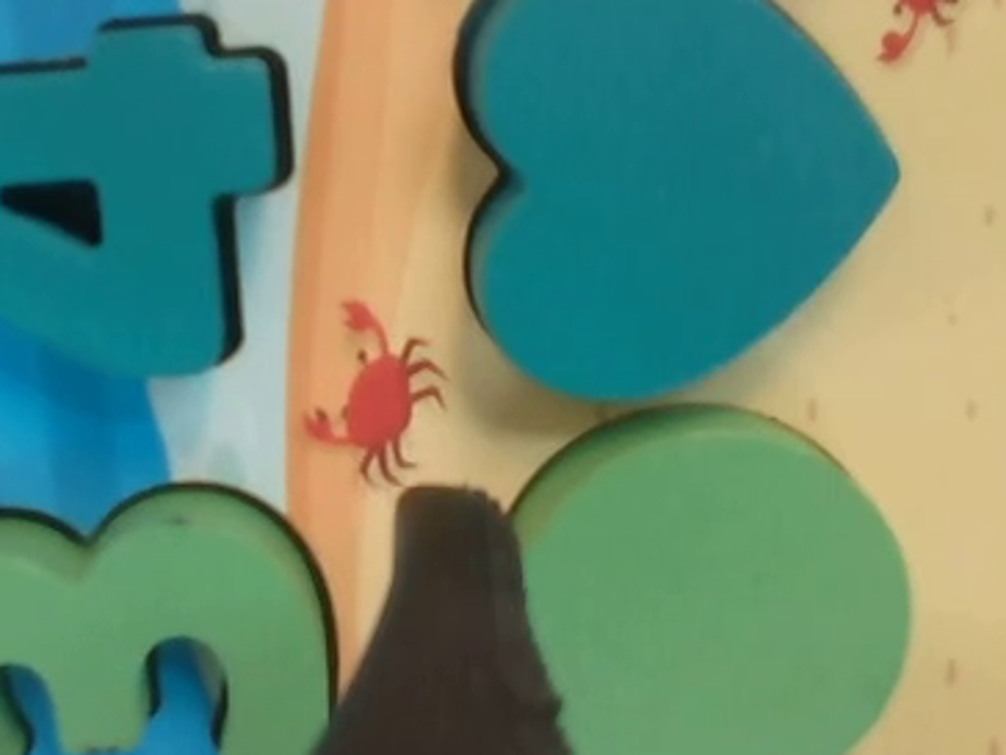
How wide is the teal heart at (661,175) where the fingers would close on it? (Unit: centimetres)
3.6 cm
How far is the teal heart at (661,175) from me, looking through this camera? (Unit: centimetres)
13.4 cm
